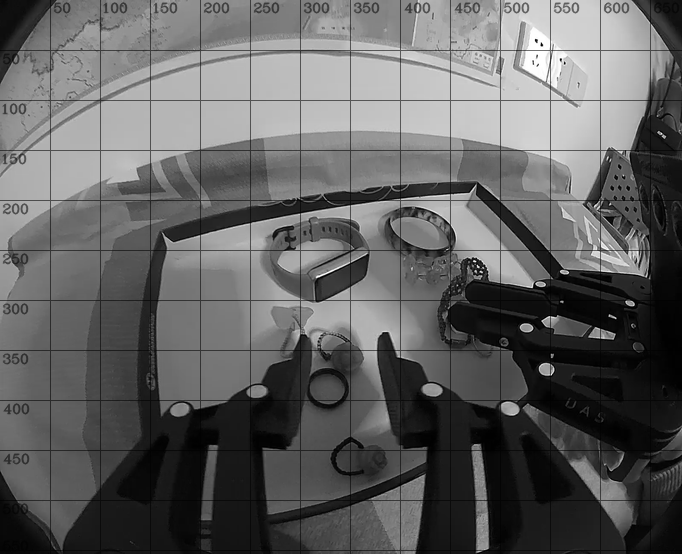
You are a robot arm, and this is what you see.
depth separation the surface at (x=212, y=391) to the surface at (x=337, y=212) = 9 centimetres
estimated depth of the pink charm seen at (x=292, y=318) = 15 centimetres
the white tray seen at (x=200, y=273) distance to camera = 17 centimetres
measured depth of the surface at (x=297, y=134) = 24 centimetres
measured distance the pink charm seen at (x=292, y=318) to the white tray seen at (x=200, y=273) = 8 centimetres
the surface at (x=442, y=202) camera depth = 24 centimetres
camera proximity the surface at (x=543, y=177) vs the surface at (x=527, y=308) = the surface at (x=527, y=308)
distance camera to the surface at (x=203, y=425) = 6 centimetres
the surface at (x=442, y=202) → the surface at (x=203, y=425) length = 26 centimetres
